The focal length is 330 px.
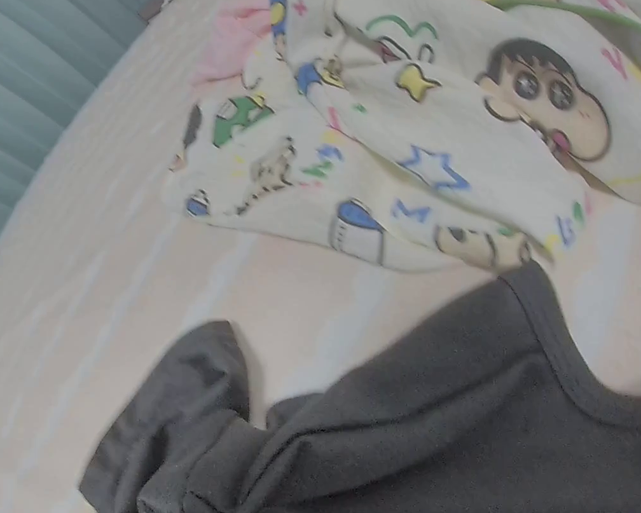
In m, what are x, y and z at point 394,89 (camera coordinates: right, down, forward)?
(0.034, -0.070, 0.144)

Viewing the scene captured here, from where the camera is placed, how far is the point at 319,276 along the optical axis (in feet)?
0.50

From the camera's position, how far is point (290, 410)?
0.386 ft

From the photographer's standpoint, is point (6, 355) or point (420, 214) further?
point (6, 355)

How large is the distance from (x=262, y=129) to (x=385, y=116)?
68mm

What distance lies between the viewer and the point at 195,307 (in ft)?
0.56

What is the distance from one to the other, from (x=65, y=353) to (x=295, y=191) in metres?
0.23

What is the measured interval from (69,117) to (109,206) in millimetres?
1116

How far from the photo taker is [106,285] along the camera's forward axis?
0.741 feet

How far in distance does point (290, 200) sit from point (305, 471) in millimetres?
113

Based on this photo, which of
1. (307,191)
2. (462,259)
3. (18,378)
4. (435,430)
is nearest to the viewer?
(435,430)

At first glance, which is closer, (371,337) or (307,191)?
(371,337)

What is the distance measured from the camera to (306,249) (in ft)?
0.53

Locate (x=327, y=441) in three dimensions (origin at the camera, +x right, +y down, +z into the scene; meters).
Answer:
(0.005, 0.056, 0.094)

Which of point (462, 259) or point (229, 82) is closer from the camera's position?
point (462, 259)

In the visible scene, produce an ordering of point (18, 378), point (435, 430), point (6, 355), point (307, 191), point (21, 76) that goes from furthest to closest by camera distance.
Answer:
point (21, 76), point (6, 355), point (18, 378), point (307, 191), point (435, 430)

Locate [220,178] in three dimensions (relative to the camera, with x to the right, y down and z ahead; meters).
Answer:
(-0.055, -0.047, 0.189)

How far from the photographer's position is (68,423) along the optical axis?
164mm

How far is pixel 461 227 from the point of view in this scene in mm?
122

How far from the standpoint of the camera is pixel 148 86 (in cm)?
45.4

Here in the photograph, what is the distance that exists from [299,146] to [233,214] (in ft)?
0.17

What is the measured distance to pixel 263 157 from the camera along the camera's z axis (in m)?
0.17

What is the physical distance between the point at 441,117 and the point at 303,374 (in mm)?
113
